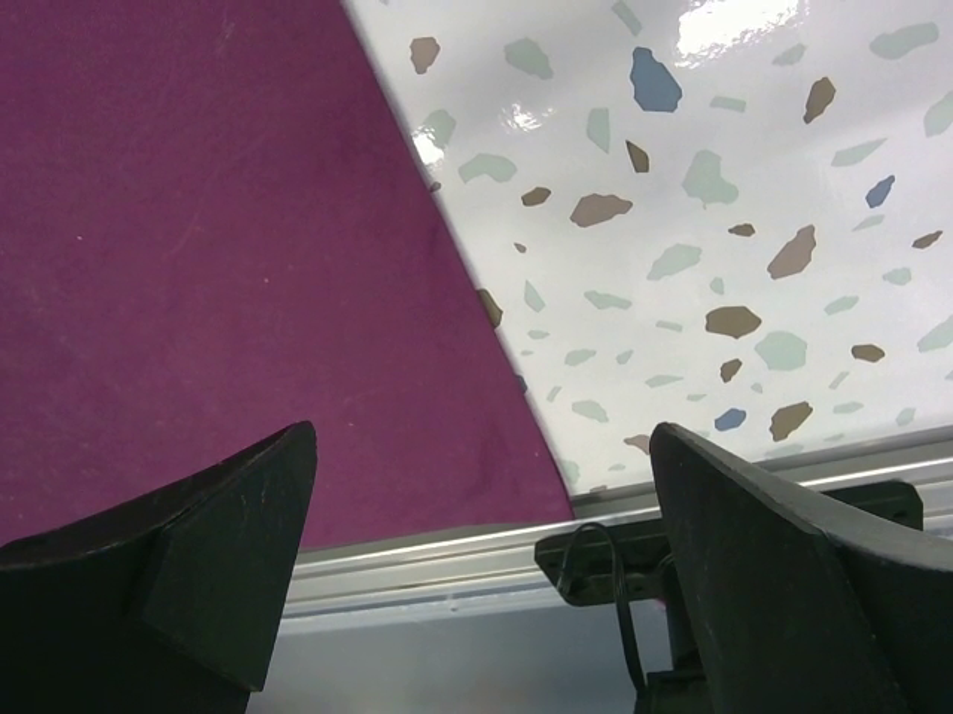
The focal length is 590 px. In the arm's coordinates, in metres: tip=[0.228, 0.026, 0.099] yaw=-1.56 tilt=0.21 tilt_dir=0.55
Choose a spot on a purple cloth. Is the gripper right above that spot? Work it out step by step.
Purple cloth: at (230, 261)
Where the gripper would land: (512, 253)
Error right in the image ≈ -0.113 m
Error up in the image ≈ -0.009 m
Image right, in the arm's axes = (cos(yaw), sin(yaw)) = (cos(-1.56), sin(-1.56)) = (0.011, -1.000)
Image up, in the arm's axes = (-sin(yaw), cos(yaw)) = (1.000, 0.011)
Move = error right * image right + error up * image up = -0.113 * (0.011, -1.000) + (-0.009) * (1.000, 0.011) = (-0.010, 0.113) m
Goal = tip + move = (0.228, 0.026) + (-0.010, 0.113) = (0.218, 0.139) m
Distance to move = sqrt((-0.010)^2 + 0.113^2) = 0.113 m
Lined up (within 0.02 m)? 0.113 >= 0.02, so no
